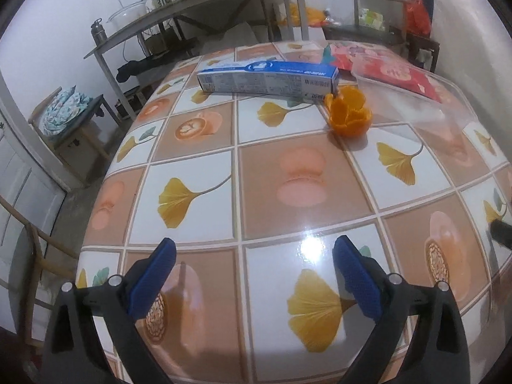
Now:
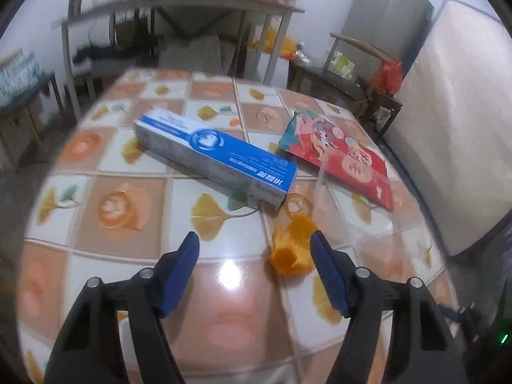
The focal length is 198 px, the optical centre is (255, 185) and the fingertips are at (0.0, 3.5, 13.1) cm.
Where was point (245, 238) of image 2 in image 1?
[307, 120]
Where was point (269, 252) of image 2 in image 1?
[330, 127]
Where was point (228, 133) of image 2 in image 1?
[276, 61]
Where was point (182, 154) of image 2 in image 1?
[242, 81]
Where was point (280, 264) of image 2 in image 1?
[337, 119]
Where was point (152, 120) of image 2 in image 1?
[211, 69]
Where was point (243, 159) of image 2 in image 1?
[290, 68]
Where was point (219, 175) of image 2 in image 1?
[275, 85]
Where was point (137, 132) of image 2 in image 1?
[201, 83]
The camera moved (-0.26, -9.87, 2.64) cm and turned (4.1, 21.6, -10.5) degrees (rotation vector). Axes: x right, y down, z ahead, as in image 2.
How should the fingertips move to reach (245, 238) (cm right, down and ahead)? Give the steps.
Same point in image 1: (307, 120)
Lens distortion: small
With the camera's turn undone = (307, 120) rotated by (-4.1, -21.6, 10.5) degrees = (240, 141)
Disparity in y = 141 - 238 = -97 px
Pixels from centre = 141 - 185 = -44 px
Depth = (focal length × move down - pixels from centre × move ahead) / disparity = (198 × (-9.87) - (-44) × 2.64) / (-97) = (-1954.26 - (-116.16)) / (-97) = -1838.1 / (-97) = 18.9 cm
Right of the camera = (x - centre x) × depth / focal length = (245 - 255) × 18.9 / 198 = -1.0 cm
Down from the camera = (y - centre y) × depth / focal length = (238 - 185) × 18.9 / 198 = 5.1 cm
Offset = (right, down, depth) - fingertips = (-1.0, 5.1, 18.9) - (0.0, 3.5, 13.1) = (-1.0, 1.6, 5.8) cm
If I closed now, would that point be between the fingertips? no
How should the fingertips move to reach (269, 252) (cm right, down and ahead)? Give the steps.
Same point in image 1: (330, 127)
Lens distortion: small
With the camera's turn undone = (330, 127) rotated by (-4.1, -21.6, 10.5) degrees = (259, 152)
Disparity in y = 152 - 252 = -100 px
Pixels from centre = 152 - 185 = -33 px
Depth = (focal length × move down - pixels from centre × move ahead) / disparity = (198 × (-9.87) - (-33) × 2.64) / (-100) = (-1954.26 - (-87.12)) / (-100) = -1867.14 / (-100) = 18.7 cm
Right of the camera ≈ 1.4 cm
Down from the camera ≈ 6.5 cm
Offset = (right, down, depth) - fingertips = (1.4, 6.5, 18.7) - (0.0, 3.5, 13.1) = (1.4, 3.0, 5.6) cm
If I closed now, would that point be between the fingertips? no
